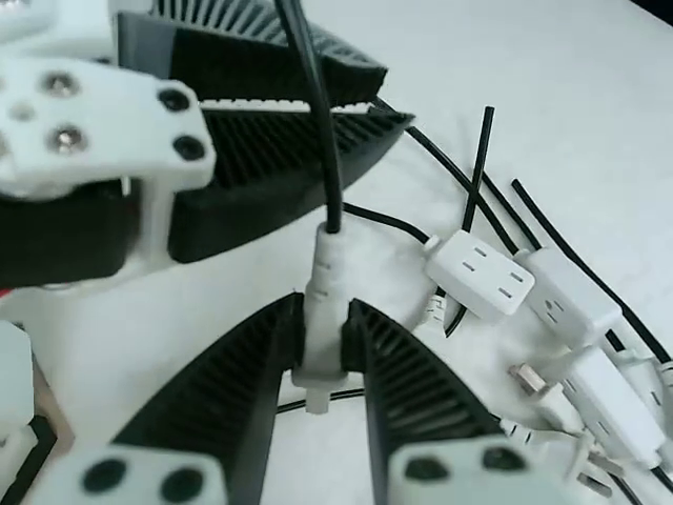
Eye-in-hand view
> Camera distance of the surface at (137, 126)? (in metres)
0.077 m
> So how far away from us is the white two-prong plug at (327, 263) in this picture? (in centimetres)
11.8 cm
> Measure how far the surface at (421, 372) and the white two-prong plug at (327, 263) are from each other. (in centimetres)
3.4 cm
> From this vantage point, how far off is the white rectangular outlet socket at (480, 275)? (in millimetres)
243 mm
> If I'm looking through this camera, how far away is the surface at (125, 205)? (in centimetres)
8.0 cm
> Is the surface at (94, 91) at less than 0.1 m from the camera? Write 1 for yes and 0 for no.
1
